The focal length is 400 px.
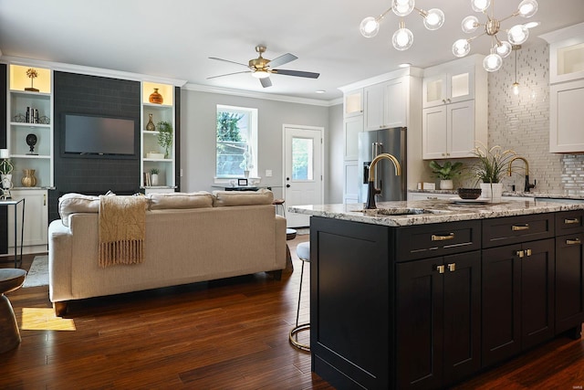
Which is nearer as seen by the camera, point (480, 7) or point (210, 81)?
point (480, 7)

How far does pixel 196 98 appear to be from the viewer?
274 inches

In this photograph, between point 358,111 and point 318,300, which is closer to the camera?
point 318,300

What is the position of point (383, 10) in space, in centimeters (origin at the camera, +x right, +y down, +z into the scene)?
(88, -178, 388)

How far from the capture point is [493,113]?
5.38m

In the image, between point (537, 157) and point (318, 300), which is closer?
point (318, 300)

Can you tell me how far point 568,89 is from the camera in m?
4.31

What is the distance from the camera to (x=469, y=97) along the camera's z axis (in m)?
5.31

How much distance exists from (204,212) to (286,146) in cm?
461

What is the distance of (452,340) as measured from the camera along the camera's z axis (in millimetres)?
1856

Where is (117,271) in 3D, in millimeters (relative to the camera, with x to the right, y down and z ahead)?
(-1383, 607, 3184)

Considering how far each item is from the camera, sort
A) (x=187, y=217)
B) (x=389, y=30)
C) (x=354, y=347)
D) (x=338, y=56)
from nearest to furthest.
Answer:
1. (x=354, y=347)
2. (x=187, y=217)
3. (x=389, y=30)
4. (x=338, y=56)

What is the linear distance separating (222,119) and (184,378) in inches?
231

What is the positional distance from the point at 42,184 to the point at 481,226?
5.97m

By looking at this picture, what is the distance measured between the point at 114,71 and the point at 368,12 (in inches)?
156

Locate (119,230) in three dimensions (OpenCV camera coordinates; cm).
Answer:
(-134, 28, 313)

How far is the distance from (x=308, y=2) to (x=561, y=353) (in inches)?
131

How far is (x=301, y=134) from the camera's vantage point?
26.8 ft

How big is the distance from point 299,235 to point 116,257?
440 centimetres

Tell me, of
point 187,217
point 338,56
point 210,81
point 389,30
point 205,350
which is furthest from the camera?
point 210,81

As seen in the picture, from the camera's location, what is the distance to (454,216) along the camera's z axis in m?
1.84

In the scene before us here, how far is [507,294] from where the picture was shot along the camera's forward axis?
2096 mm

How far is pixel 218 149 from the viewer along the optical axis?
290 inches
